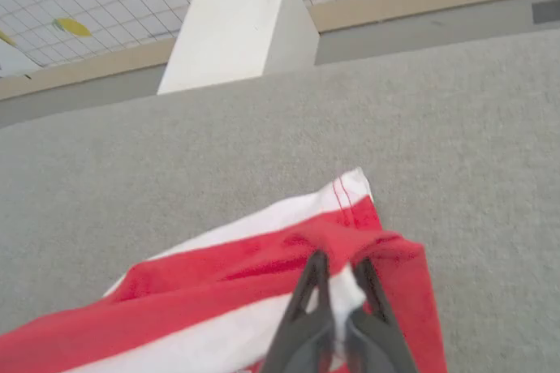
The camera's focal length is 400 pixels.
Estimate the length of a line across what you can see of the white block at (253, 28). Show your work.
Physical span: about 24.0 cm
Opposite edges: (176, 42), (311, 18)
Apparent span = sqrt((311 - 176)^2 + (42 - 18)^2) = 137 px
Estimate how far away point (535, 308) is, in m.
0.157
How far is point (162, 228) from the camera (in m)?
0.245
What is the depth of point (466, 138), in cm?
19.9
